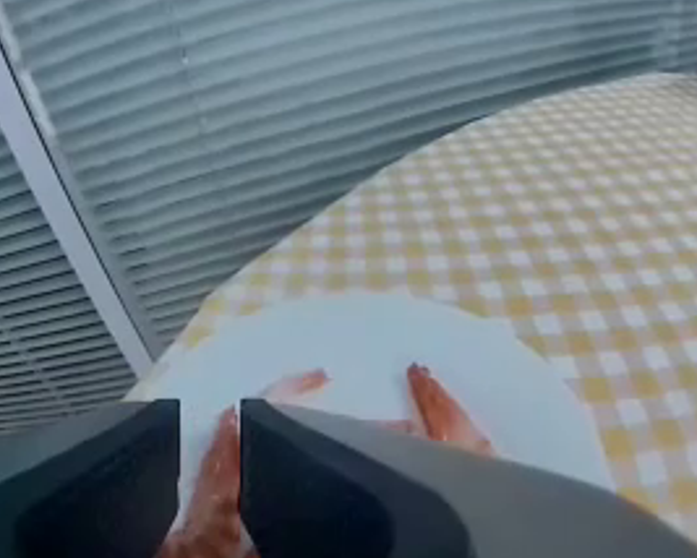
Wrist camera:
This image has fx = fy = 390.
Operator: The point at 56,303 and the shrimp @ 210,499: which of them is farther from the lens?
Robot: My answer is the point at 56,303.
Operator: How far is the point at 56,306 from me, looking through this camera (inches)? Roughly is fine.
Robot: Somewhere near 16 inches.
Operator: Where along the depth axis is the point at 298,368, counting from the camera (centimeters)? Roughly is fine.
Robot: It's about 16 centimeters away.
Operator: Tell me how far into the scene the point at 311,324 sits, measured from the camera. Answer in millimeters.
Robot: Around 172 millimeters.
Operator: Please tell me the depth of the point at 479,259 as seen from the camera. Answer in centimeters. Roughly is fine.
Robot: The camera is 20 centimeters from the point at 479,259.
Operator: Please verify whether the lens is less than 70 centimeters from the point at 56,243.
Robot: Yes.
